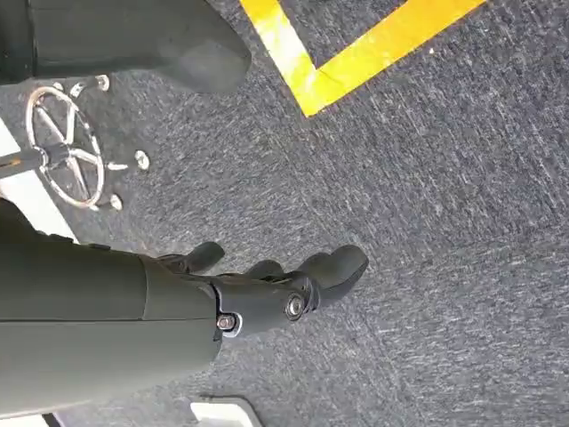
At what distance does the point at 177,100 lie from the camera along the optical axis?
31.68 inches

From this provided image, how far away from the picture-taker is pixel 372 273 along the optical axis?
723 millimetres

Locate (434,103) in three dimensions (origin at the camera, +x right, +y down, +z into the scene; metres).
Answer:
(0.213, -0.157, 0.564)

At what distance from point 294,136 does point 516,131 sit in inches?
13.29

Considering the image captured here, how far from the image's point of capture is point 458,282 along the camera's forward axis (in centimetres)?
64.6

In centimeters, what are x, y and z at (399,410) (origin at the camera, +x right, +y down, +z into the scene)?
(23.7, 41.0, 80.9)

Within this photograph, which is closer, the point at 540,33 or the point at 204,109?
the point at 540,33

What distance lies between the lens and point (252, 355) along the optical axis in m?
0.98

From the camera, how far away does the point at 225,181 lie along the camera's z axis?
2.680 feet

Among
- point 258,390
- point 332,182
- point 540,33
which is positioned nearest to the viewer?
point 540,33

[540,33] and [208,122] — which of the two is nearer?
[540,33]

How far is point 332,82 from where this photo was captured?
627 mm

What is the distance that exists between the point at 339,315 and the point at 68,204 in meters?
0.89

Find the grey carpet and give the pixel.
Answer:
(459,223)

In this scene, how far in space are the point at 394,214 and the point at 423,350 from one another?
0.889 ft

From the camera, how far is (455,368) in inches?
27.88

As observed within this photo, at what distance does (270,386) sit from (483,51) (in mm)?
862

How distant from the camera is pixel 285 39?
2.100 feet
